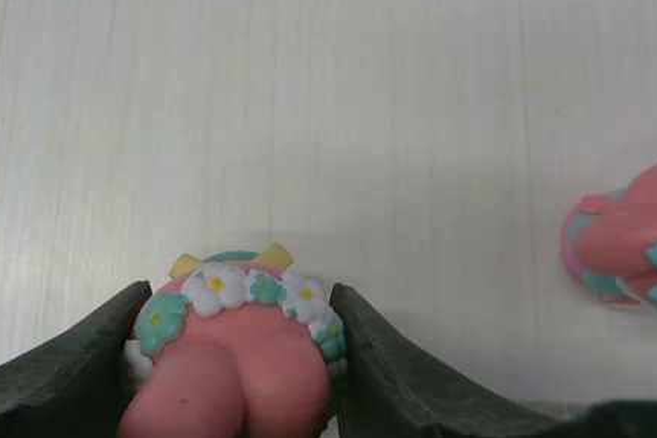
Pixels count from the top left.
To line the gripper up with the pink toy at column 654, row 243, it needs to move 3.6 in right.
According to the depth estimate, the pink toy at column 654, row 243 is 5.1 in from the camera.
